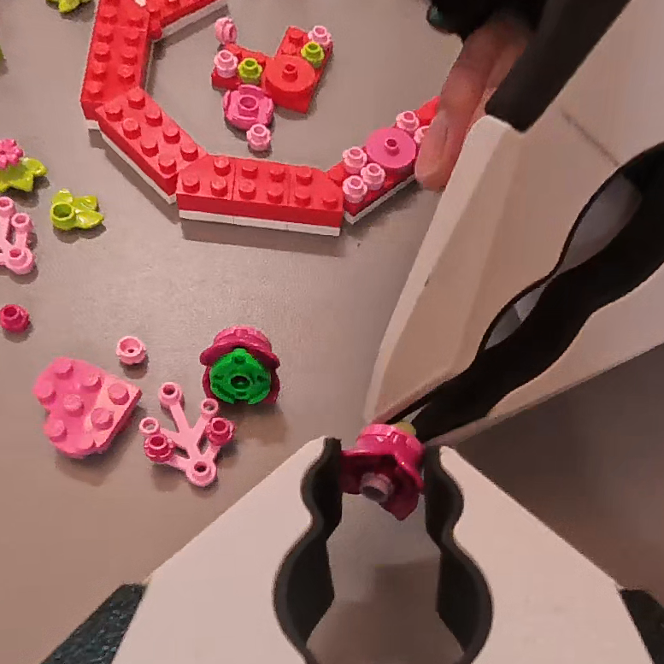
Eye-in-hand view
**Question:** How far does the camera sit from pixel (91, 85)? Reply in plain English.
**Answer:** Pixel (91, 85) sits about 23.8 cm away.

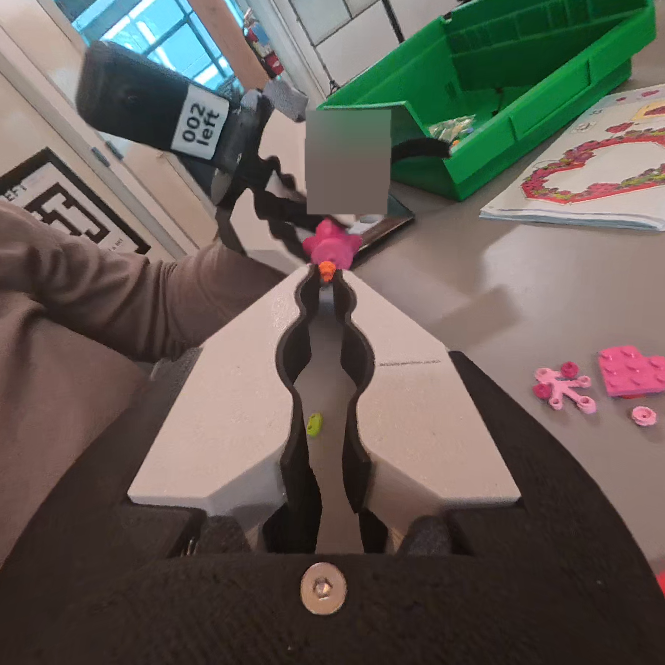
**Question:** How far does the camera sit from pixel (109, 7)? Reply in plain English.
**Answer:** Pixel (109, 7) sits about 387.3 cm away.

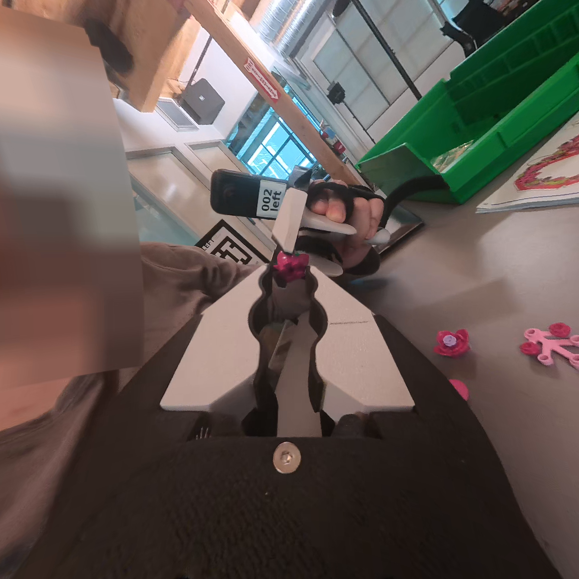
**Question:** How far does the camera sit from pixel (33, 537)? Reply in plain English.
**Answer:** Pixel (33, 537) sits about 16.9 cm away.

